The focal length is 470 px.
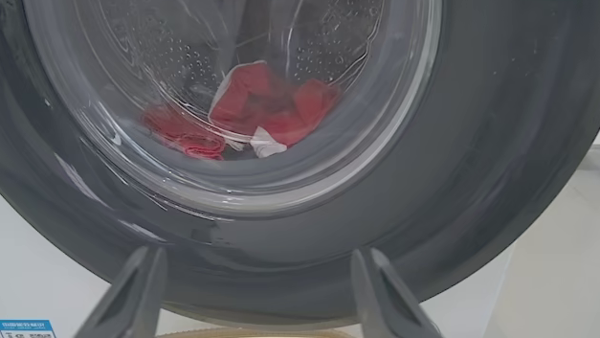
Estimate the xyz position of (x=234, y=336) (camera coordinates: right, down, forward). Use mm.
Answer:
(-70, 183, 498)

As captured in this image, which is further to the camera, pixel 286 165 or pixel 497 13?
pixel 286 165

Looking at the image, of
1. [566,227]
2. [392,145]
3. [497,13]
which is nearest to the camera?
[497,13]

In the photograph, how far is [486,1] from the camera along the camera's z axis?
0.34 meters

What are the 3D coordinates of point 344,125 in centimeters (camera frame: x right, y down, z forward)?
(4.1, -3.8, 43.5)

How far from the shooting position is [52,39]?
38.2 centimetres

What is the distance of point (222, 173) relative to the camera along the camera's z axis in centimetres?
44.4

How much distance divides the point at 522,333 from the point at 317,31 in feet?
1.83

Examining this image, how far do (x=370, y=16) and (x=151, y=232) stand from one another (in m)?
0.27

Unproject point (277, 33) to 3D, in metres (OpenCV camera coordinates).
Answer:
(-0.019, -0.120, 0.421)

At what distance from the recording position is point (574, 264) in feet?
2.79

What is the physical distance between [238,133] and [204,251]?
0.12 meters

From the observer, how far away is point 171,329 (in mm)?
512

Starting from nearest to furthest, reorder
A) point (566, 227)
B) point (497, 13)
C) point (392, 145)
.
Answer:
point (497, 13)
point (392, 145)
point (566, 227)

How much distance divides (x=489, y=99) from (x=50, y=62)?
35.3 cm

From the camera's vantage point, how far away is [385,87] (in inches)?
16.33

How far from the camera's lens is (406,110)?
0.40 metres

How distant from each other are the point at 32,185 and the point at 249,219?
0.19 meters

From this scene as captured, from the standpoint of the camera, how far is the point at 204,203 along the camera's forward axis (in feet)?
1.36

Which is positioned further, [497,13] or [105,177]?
[105,177]

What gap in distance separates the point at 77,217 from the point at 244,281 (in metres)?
0.16

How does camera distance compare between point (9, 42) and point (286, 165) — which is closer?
point (9, 42)

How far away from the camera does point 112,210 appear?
403mm
